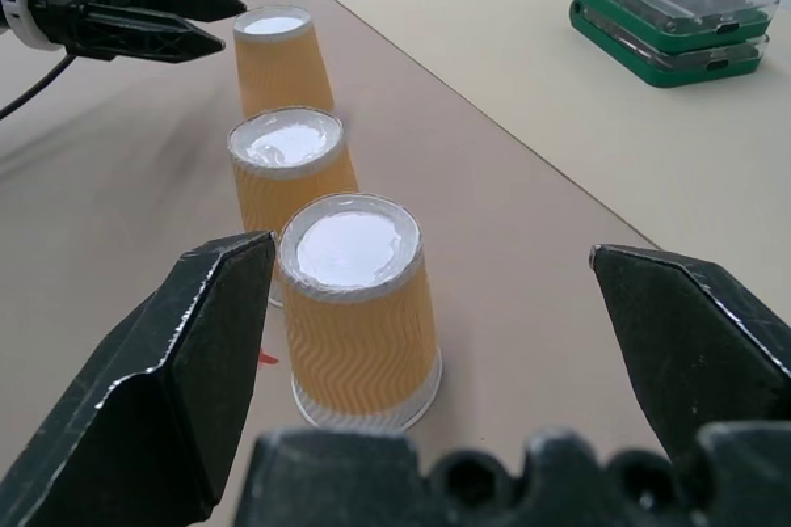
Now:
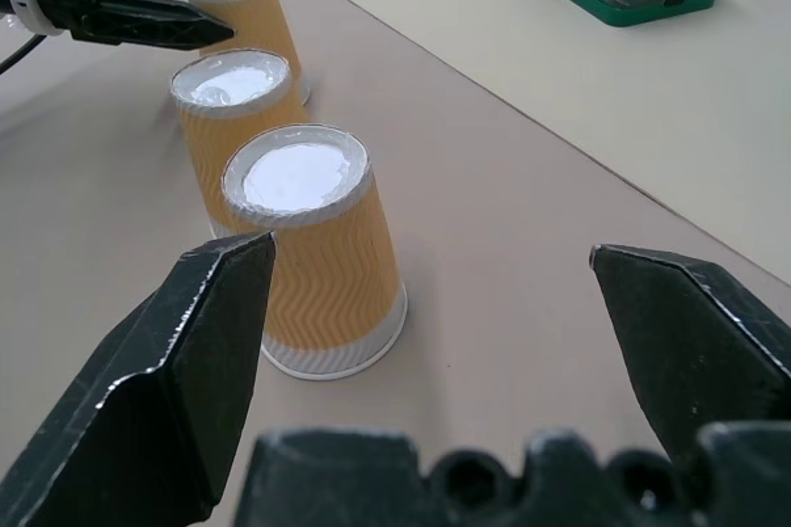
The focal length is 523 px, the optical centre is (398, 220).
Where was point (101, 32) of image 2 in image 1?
moved
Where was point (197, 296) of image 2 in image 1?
on the gripper
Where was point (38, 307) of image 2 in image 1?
[83, 342]
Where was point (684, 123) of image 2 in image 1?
[725, 195]
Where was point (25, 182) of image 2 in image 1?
[76, 213]
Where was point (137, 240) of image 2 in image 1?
hidden
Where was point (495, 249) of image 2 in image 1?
[531, 316]
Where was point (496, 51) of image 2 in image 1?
[537, 106]
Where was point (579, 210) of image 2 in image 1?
hidden
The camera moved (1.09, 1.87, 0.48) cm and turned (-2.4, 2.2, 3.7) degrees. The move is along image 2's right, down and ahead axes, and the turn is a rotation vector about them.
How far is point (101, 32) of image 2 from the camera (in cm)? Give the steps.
Match in image 1: it moved, so can't triangulate
Depth by eye ≈ 28.3 cm
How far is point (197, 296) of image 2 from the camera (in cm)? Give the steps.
Match in image 1: it moves with the camera, so can't triangulate
Depth by eye ≈ 6.8 cm
